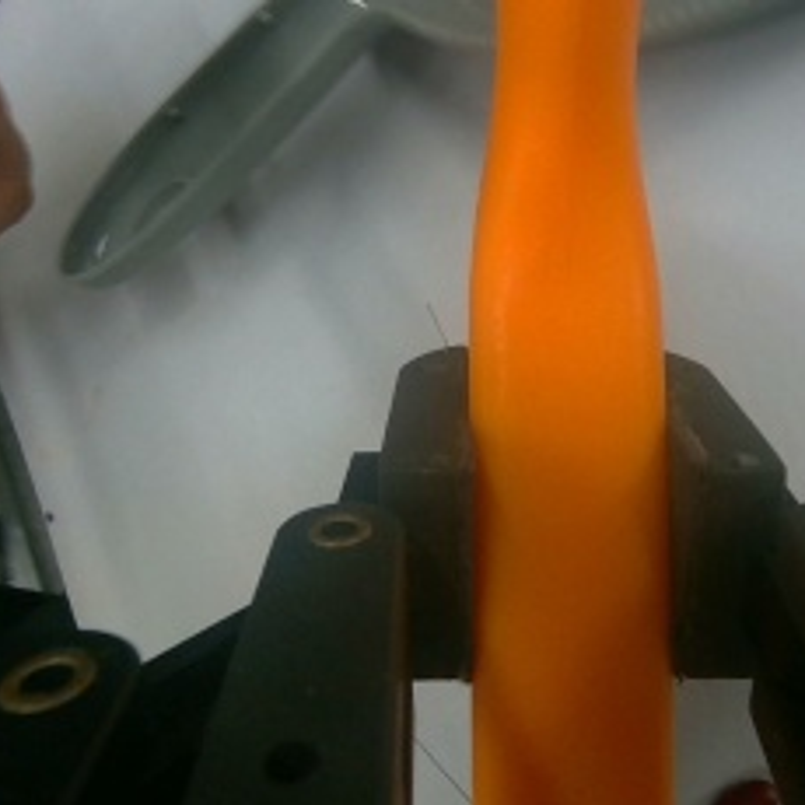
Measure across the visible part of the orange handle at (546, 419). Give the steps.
Actual size ≈ 1.9 cm
Edge pixels: (474, 420), (663, 419)
Size in the image = √((663 − 474)² + (420 − 419)²) = 189 px
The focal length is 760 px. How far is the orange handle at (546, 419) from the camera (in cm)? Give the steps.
Depth = focal length × actual size / size in the image = 760 × 1.9 / 189 = 7.6 cm
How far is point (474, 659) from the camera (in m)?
0.076
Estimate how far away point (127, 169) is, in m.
0.201
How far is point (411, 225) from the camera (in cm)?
20.2
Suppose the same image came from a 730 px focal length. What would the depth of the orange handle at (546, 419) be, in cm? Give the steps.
Depth = focal length × actual size / size in the image = 730 × 1.9 / 189 = 7.3 cm
